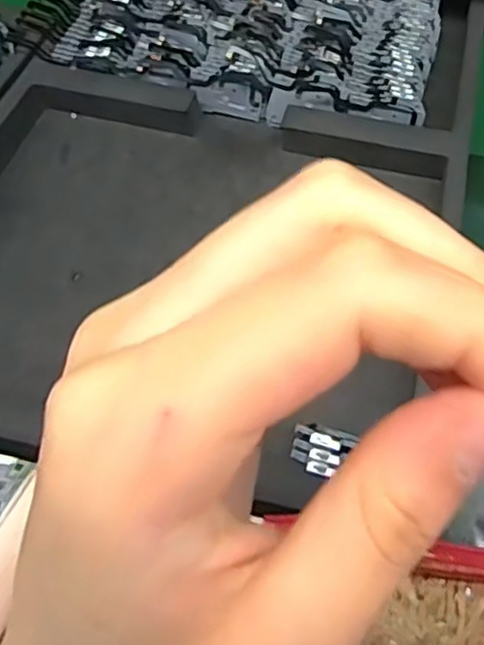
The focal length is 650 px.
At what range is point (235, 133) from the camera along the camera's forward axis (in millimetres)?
425

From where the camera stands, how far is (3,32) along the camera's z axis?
446mm

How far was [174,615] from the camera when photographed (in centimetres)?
10.1

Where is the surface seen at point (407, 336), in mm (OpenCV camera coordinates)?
(22, 1, 84)

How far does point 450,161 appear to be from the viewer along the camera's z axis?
0.361m

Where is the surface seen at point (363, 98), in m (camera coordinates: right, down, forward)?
(0.076, -0.143, 0.388)

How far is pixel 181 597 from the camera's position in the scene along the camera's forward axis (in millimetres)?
100

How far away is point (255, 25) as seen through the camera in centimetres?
42.0

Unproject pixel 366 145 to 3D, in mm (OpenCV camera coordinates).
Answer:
(78, -112, 388)

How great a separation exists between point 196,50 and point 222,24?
30 mm

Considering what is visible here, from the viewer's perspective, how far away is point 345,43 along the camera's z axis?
40.9 cm

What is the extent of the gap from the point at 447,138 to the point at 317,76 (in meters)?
0.091

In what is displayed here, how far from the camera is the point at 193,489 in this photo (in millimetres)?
91

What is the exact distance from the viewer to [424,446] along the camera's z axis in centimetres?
9.4
